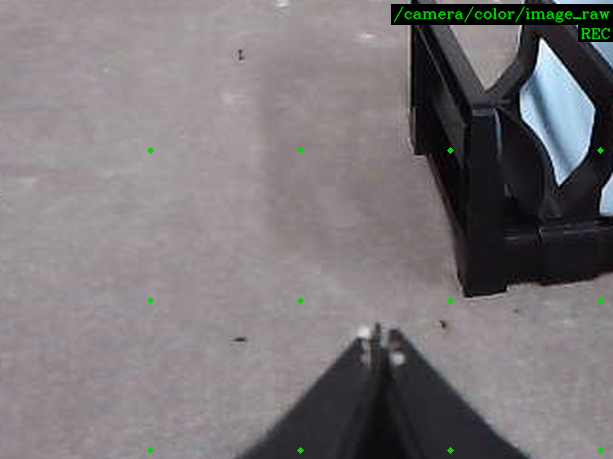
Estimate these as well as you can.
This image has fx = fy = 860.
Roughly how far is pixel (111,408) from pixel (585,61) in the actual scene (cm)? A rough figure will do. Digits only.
21
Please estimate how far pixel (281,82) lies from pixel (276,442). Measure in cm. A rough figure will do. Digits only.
39
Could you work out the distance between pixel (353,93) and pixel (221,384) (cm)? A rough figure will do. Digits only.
21
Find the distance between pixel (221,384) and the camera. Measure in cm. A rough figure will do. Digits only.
29
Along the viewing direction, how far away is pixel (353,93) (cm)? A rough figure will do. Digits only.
46
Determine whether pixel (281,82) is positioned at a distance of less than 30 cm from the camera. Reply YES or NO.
NO
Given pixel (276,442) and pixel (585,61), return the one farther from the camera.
pixel (585,61)
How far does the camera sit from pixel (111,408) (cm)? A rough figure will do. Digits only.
29
